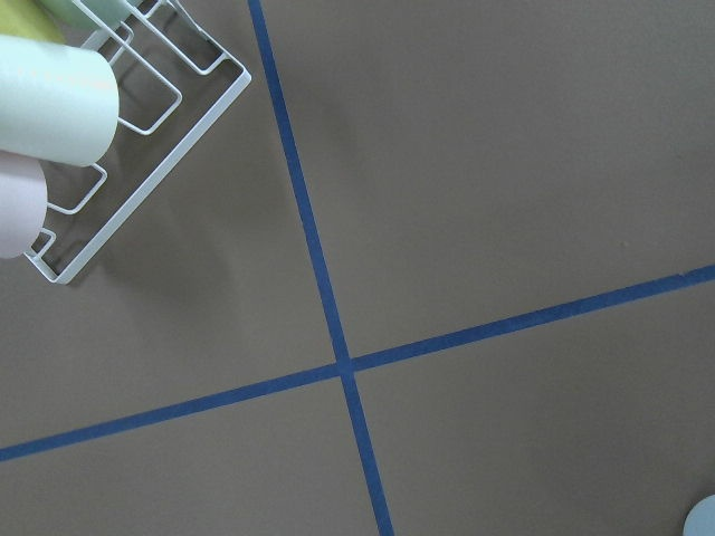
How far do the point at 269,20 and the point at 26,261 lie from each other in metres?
0.280

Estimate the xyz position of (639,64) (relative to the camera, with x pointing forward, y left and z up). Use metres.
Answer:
(0.364, -0.198, 0.146)

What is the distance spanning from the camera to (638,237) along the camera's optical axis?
1.151ft

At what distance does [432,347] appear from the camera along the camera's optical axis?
36.4 centimetres

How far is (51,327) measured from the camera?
415 millimetres

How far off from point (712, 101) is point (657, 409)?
0.697ft

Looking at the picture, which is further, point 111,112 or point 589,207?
point 589,207

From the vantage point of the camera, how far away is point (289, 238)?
1.283 feet

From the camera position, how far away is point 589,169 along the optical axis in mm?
361

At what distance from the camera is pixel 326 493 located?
1.196 ft

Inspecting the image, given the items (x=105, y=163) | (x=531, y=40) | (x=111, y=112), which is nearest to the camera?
(x=111, y=112)

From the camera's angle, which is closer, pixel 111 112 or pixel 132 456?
pixel 111 112

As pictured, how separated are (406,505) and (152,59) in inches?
15.47

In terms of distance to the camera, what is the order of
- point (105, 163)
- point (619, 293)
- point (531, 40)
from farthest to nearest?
point (105, 163) > point (531, 40) > point (619, 293)

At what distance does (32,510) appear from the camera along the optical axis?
400 millimetres

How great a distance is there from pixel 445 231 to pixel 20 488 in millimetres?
383

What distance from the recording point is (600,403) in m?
0.342

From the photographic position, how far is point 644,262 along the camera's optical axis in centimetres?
34.8

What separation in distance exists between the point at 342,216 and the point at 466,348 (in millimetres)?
131

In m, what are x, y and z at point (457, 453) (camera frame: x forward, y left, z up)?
(0.353, -0.068, -0.125)

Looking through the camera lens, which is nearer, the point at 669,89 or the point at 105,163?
the point at 669,89

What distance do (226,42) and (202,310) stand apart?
0.216 metres

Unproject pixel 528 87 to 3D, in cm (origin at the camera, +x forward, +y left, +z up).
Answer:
(37.5, -12.3, 13.3)
